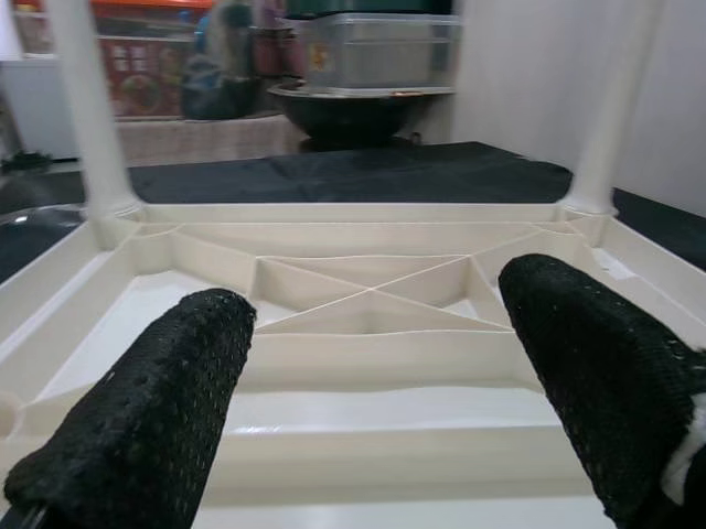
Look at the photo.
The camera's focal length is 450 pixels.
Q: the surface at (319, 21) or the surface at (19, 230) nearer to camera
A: the surface at (19, 230)
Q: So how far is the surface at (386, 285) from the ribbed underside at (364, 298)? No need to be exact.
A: about 21 millimeters
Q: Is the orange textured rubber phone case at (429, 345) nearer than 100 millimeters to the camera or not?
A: no orange textured rubber phone case in view
